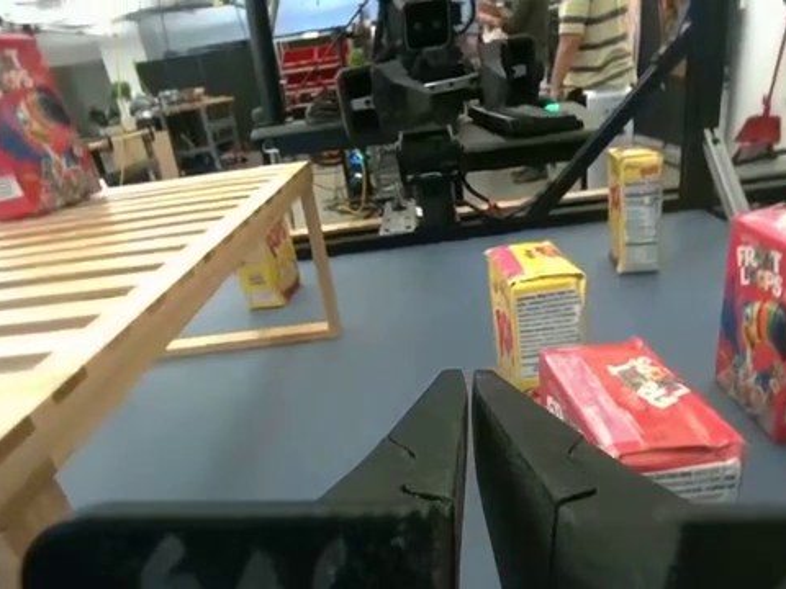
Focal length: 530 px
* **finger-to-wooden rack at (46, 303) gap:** 18.4 cm.
